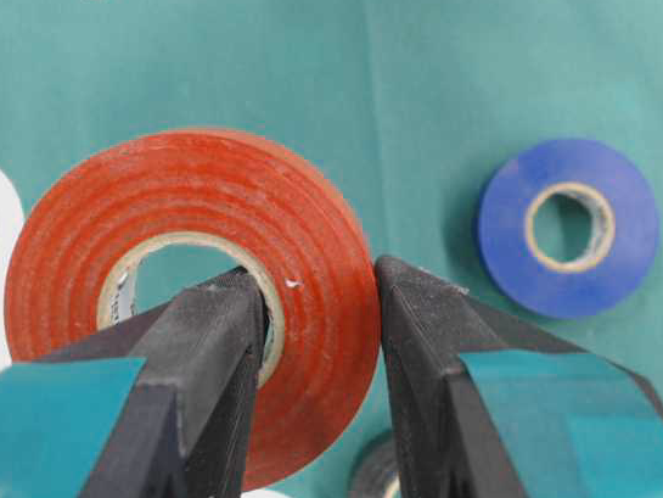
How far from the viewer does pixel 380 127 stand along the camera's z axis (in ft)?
1.14

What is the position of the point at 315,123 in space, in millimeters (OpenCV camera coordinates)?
(-7, -56, 345)

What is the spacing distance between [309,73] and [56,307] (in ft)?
0.74

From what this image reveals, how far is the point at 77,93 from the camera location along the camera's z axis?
0.34 metres

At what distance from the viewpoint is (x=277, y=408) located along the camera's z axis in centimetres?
14.9

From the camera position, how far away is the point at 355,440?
344mm

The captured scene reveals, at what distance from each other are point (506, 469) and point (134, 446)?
0.04m

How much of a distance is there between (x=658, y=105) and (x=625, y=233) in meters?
0.06

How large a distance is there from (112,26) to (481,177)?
0.584ft

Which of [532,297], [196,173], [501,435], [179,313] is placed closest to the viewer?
[501,435]

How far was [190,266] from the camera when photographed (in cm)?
34.5

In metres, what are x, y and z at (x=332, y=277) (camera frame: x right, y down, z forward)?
(0.000, 0.005, 0.143)

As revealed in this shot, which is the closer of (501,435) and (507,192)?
(501,435)

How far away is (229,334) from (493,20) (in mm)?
273

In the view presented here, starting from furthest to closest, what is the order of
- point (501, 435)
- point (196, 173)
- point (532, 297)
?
1. point (532, 297)
2. point (196, 173)
3. point (501, 435)

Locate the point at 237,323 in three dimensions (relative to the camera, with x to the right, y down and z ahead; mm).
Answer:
(-14, 11, 119)

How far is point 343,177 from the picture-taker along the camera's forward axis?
34.6 centimetres

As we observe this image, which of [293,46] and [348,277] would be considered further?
[293,46]

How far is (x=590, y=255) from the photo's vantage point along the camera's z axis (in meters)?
0.33

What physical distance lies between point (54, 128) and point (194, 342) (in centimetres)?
27.2

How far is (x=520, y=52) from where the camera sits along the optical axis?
0.35 m

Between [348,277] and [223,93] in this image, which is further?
[223,93]

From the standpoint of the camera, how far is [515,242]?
1.082 ft
